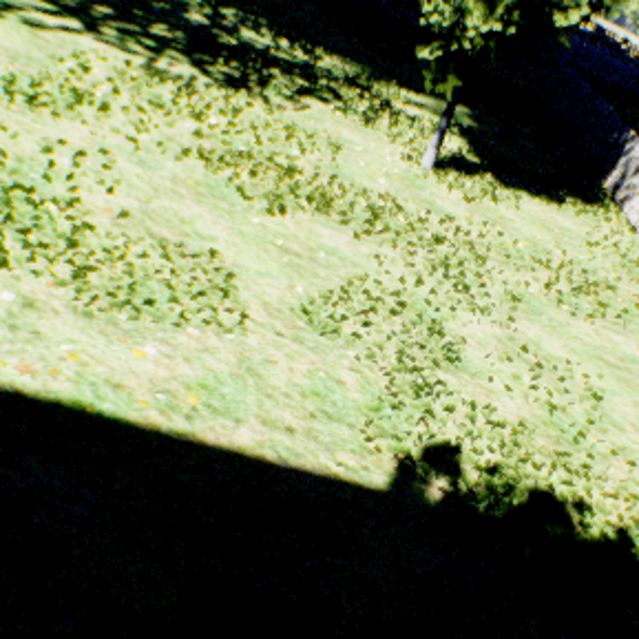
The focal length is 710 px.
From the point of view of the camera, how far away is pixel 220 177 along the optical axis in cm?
868

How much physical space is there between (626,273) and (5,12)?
9929 mm

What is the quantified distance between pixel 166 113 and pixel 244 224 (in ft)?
8.53

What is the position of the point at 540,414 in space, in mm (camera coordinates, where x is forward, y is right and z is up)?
(6654, 2180, -938)

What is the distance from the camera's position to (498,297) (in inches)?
338

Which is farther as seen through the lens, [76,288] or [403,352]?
[403,352]

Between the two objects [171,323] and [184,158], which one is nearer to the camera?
[171,323]

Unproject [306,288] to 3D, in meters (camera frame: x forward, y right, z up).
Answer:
(7.21, -0.09, 0.29)

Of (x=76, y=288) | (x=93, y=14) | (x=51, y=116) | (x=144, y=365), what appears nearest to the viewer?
(x=144, y=365)

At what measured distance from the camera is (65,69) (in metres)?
10.1

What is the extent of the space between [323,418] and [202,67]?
29.2 ft

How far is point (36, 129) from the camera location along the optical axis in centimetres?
813

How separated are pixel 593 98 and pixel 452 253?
1114cm

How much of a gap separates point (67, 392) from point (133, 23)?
9.78 m

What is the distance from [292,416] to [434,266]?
12.1ft

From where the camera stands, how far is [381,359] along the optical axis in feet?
21.6

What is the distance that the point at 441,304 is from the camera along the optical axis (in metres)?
7.87

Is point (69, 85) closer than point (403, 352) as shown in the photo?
No

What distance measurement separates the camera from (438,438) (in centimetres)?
584

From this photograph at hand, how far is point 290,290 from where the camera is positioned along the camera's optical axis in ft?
23.2

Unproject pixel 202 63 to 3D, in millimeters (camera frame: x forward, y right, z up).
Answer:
(12868, -1883, 4342)

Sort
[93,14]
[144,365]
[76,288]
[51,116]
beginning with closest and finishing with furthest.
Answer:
[144,365]
[76,288]
[51,116]
[93,14]

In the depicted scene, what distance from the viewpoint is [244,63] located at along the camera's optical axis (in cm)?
1380
